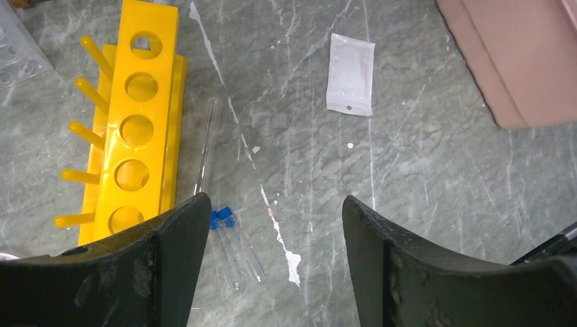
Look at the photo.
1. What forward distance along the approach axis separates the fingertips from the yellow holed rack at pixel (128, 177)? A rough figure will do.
Approx. 0.04 m.
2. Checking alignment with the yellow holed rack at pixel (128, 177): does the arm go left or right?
Left!
